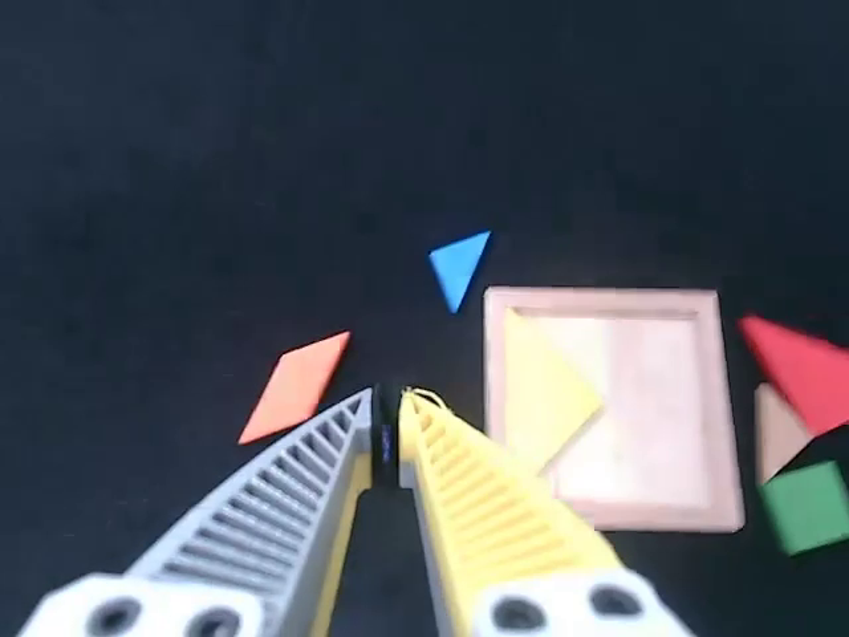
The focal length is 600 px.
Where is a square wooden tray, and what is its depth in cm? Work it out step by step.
Location: (604, 301)
Edges: (614, 289), (614, 528)
Apparent size = 528 - 289 = 239 px
Actual size ≈ 12.0 cm
Distance = focal length * actual size / apparent size = 600 * 12.0 / 239 = 30.1 cm
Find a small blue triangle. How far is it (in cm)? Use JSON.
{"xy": [459, 266], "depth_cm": 32.4}
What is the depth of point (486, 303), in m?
0.32
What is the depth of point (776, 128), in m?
0.34
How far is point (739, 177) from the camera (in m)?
0.34
